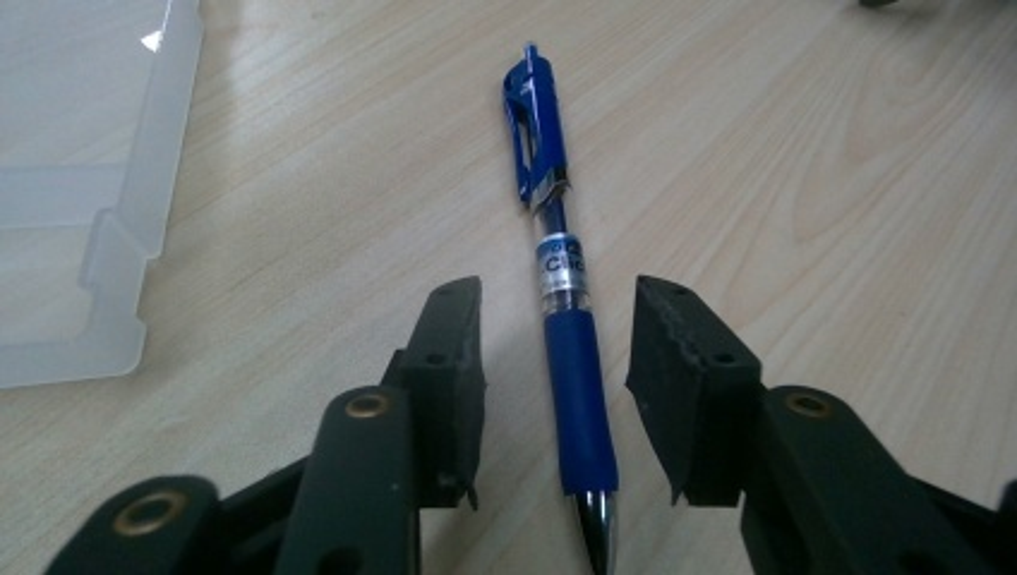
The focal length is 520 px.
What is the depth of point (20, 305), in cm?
11.7
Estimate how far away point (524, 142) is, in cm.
14.7
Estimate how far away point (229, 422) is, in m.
0.110
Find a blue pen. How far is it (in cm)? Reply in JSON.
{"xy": [588, 465], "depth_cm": 10.5}
